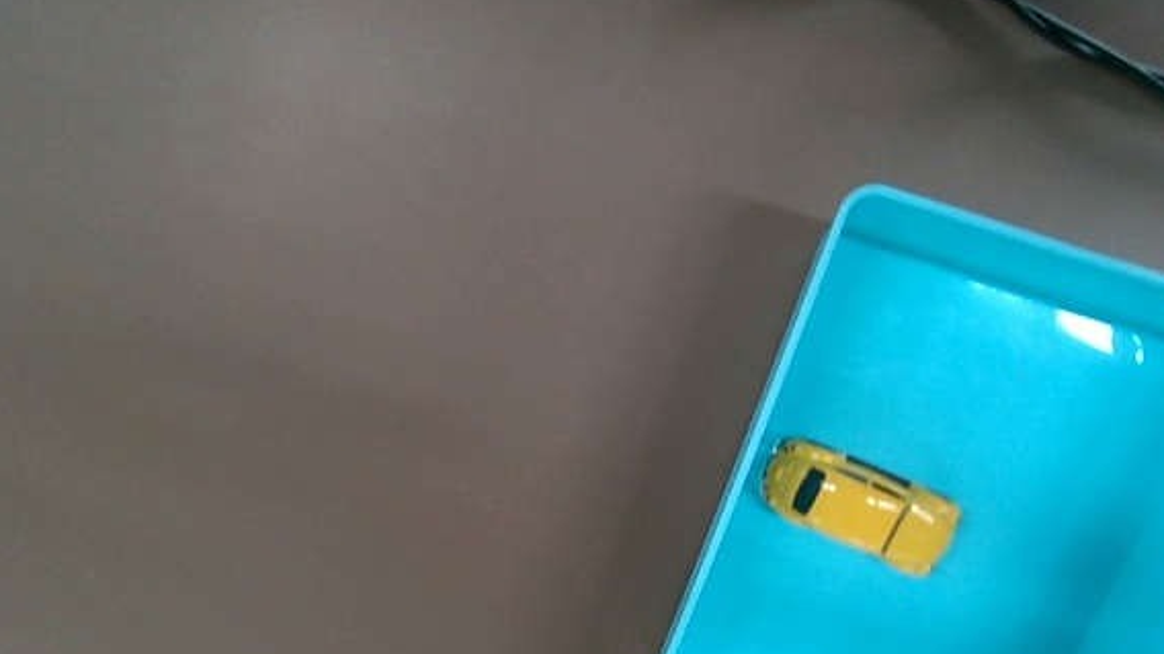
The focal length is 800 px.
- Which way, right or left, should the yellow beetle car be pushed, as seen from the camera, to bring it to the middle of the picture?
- left
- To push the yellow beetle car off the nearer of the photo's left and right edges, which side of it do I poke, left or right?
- left
